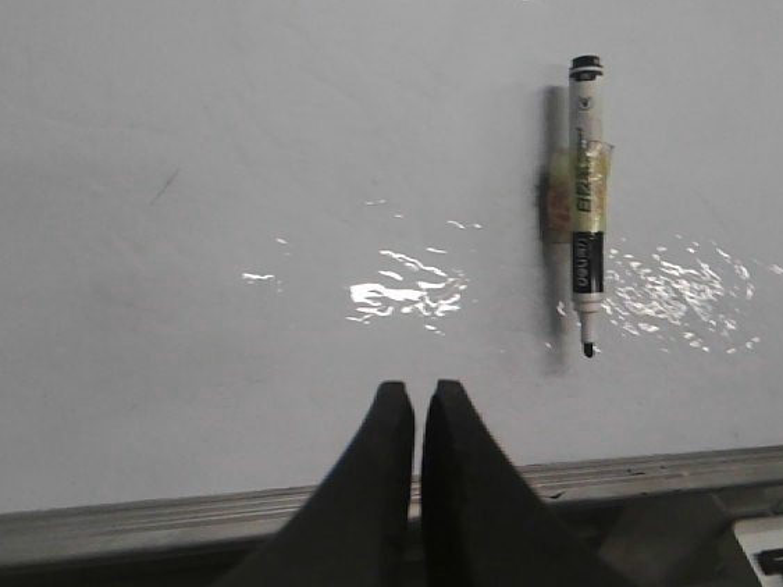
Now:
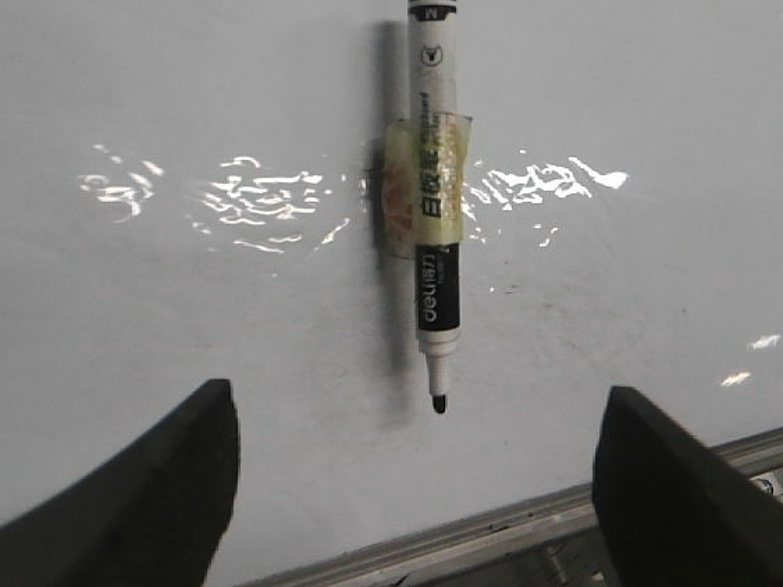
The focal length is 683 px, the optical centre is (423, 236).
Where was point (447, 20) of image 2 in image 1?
[596, 80]
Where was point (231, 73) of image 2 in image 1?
[451, 120]
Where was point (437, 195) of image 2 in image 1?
[588, 196]
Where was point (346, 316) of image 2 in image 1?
[520, 287]
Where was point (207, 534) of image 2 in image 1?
on the gripper
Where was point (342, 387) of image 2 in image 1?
[516, 339]
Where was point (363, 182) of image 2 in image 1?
[533, 194]
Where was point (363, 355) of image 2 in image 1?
[531, 317]
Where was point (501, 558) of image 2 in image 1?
[638, 498]
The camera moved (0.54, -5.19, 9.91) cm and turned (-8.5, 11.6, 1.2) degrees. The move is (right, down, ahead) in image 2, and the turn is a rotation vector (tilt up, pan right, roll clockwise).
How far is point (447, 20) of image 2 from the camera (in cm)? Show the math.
Same point in image 1: (596, 80)
Lens distortion: small
With the camera's turn undone = (596, 80) rotated by (8.5, -11.6, -1.2) degrees = (454, -27)
Parallax in y = -27 - 20 = -47 px
Pixels from centre = -27 - 236 = -263 px
Depth = (focal length * move down - pixels from centre * move ahead) / parallax = (683 * (-5.19) - (-263) * 9.91) / (-47) = (-3544.77 - (-2606.33)) / (-47) = -938.44 / (-47) = 20.0 cm
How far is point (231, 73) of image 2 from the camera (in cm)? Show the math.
Same point in image 1: (451, 120)
Lens distortion: small
With the camera's turn undone = (451, 120) rotated by (8.5, -11.6, -1.2) degrees = (306, 11)
Parallax in x = 306 - 231 = 75 px
Pixels from centre = 306 - 423 = -117 px
Depth = (focal length * move right - pixels from centre * move ahead) / parallax = (683 * 0.54 - (-117) * 9.91) / 75 = (368.82 - (-1159.47)) / 75 = 1528.29 / 75 = 20.4 cm
